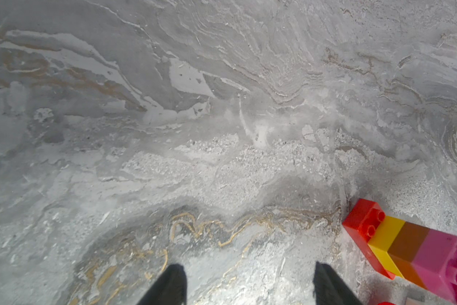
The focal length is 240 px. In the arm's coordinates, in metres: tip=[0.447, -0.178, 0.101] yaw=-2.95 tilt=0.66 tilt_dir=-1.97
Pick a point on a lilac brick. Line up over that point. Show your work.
Lilac brick: at (443, 259)
Going straight down, the gripper lands at: (202, 224)
Offset right in the image ≈ 0.150 m
Offset up in the image ≈ -0.021 m
Image right, in the arm's axes = (cos(yaw), sin(yaw)) = (cos(-2.95), sin(-2.95)) = (-0.982, -0.190)
Image up, in the arm's axes = (-sin(yaw), cos(yaw)) = (0.190, -0.982)
Move = offset right × image right + offset up × image up = 0.150 × (-0.982, -0.190) + (-0.021) × (0.190, -0.982) = (-0.151, -0.008) m
Goal = tip + move = (0.447, -0.178) + (-0.151, -0.008) = (0.296, -0.186) m
Distance to move = √((-0.151)² + (-0.008)²) = 0.151 m
Lined up already (within 0.02 m)? 0.151 ≥ 0.02, so no
